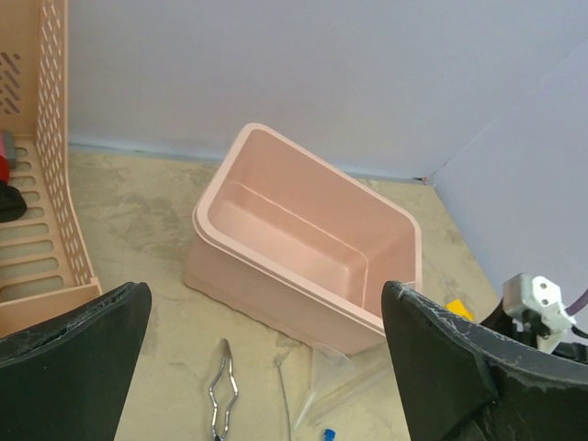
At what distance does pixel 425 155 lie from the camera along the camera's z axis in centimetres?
91.4

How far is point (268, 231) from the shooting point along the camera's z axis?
620 mm

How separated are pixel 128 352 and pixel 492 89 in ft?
2.80

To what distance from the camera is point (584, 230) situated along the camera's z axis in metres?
0.74

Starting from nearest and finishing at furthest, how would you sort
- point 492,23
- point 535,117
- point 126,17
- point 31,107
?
1. point 126,17
2. point 31,107
3. point 492,23
4. point 535,117

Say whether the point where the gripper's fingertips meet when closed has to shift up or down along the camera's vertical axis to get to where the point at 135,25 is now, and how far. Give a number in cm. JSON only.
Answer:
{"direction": "up", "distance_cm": 24.8}

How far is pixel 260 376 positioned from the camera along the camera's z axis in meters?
0.48

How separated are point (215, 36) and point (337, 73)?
20.5cm

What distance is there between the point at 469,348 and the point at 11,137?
1.848 feet

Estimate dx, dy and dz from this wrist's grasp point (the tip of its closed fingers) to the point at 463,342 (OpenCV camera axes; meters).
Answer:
(0.049, 0.001, -0.060)

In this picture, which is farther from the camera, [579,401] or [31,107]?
[31,107]

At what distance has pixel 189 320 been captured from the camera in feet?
1.57

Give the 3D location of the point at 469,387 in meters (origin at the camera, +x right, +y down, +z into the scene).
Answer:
(0.036, 0.034, 0.080)

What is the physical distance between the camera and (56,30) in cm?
34.1

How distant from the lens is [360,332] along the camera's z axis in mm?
455

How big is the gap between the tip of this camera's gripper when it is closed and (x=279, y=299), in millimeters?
309

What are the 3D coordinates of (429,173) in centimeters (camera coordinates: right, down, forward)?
(33.9, -11.8, 99.8)

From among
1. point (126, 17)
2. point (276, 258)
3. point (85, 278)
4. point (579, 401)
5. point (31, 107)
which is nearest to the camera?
point (579, 401)

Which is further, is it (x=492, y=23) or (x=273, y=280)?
(x=492, y=23)

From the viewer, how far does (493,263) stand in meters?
0.88

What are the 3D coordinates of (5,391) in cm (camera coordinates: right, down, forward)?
(-5.3, 3.1, 7.0)

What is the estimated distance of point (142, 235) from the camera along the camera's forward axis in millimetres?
514

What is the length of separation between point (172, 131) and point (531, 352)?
0.59 m

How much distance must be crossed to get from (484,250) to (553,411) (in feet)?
3.04

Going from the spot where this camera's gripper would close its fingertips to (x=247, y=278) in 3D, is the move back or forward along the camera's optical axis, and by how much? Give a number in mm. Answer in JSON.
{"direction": "forward", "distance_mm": 288}

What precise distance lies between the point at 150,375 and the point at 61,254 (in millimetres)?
172

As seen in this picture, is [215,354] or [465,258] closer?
[215,354]
